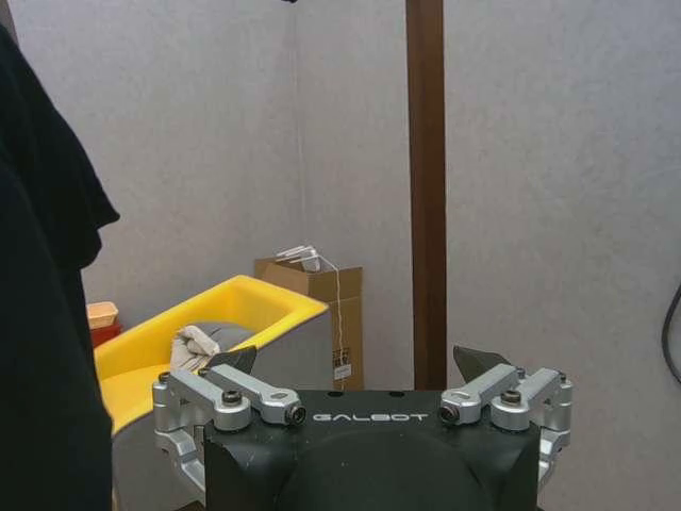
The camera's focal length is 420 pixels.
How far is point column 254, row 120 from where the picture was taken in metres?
1.56 m
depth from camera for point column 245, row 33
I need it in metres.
1.50 m
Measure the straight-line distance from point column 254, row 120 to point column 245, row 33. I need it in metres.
0.31 m
